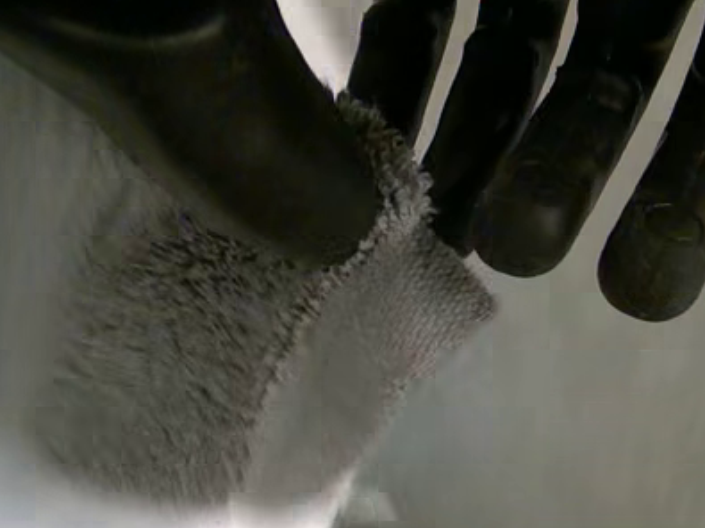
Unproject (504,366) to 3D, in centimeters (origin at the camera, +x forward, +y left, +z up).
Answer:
(69.9, -15.4, -10.4)

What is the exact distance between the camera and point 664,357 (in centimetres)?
63.3

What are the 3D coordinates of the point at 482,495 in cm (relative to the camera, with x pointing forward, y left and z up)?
(76.3, -14.6, -25.9)

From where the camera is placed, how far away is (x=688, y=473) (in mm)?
658

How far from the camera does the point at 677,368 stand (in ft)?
2.072

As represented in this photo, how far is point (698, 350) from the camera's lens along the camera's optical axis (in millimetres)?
619

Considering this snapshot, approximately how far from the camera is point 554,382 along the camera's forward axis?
0.685 metres

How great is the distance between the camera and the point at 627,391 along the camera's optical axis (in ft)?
2.161

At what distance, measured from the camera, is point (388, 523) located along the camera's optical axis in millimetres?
833

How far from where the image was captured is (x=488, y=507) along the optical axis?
30.11 inches

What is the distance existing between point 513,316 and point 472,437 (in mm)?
156

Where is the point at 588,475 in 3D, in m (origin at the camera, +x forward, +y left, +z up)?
(0.704, -0.247, -0.222)

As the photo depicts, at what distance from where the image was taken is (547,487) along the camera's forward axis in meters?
0.729
